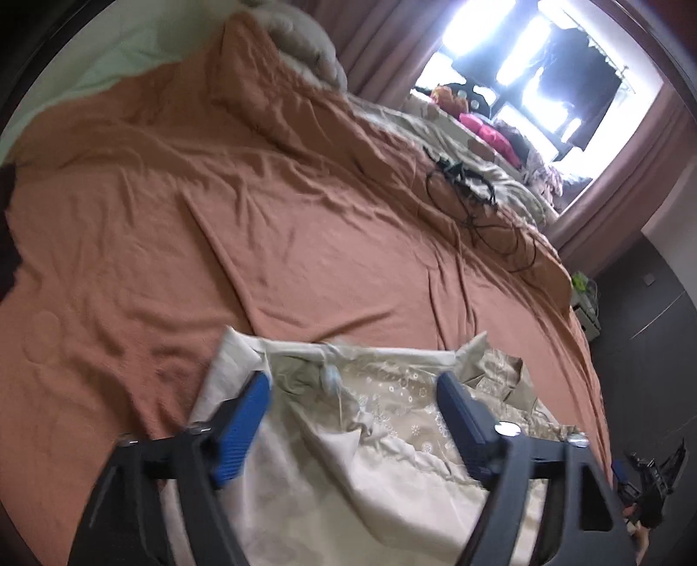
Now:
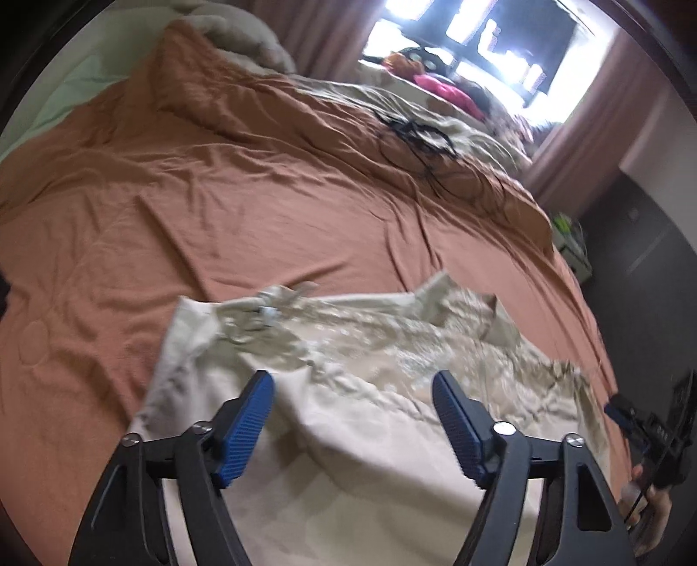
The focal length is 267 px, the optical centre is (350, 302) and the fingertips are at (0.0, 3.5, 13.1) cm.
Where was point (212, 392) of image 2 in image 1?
[260, 444]
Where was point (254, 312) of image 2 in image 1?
[313, 365]
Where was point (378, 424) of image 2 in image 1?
[416, 486]
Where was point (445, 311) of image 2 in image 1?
[480, 373]
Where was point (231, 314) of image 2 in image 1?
[286, 361]
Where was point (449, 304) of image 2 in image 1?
[483, 366]
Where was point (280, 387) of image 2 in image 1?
[331, 449]
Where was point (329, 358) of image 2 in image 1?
[377, 417]
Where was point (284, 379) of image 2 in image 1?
[336, 441]
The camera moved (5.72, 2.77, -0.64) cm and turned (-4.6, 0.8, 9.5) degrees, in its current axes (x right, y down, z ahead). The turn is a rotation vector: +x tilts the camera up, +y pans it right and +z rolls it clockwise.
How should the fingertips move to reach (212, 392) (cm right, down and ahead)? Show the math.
Same point in image 1: (260, 444)
Lens distortion: too large to triangulate
Depth by eye ≈ 18.4 cm
Right of the camera ≈ -11.0 cm
Down from the camera ≈ 7.1 cm
From the fingertips = (right, down, depth) - fingertips = (-11.0, 7.1, 18.4) - (0.0, 3.5, 13.1) = (-11.0, 3.6, 5.3) cm
Between the fingers? no
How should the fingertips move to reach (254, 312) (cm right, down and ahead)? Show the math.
Same point in image 1: (313, 365)
Lens distortion: small
With the camera's turn undone = (313, 365) rotated by (4.6, -0.8, -9.5) degrees = (319, 348)
Shift in x = 319 - 254 = 65 px
Pixels from centre = 319 - 350 = -31 px
Depth = (focal length * move right - pixels from centre * move ahead) / shift = (267 * 5.72 - (-31) * (-0.64)) / 65 = (1527.24 - 19.84) / 65 = 1507.4 / 65 = 23.2 cm
Right of the camera ≈ -8.8 cm
Down from the camera ≈ 0.9 cm
From the fingertips = (right, down, depth) - fingertips = (-8.8, 0.9, 23.2) - (0.0, 3.5, 13.1) = (-8.8, -2.6, 10.1) cm
Between the fingers? no
